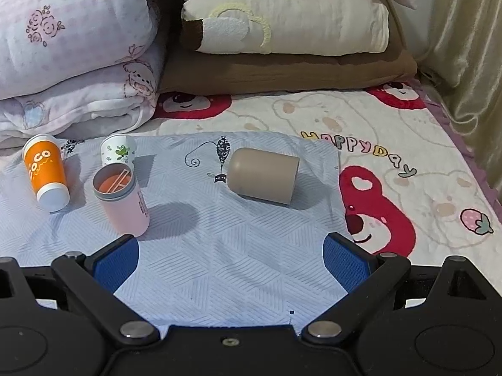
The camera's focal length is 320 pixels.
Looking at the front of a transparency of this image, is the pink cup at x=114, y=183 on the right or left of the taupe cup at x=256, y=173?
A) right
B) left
B
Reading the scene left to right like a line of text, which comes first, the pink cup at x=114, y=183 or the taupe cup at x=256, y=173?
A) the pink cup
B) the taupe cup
A
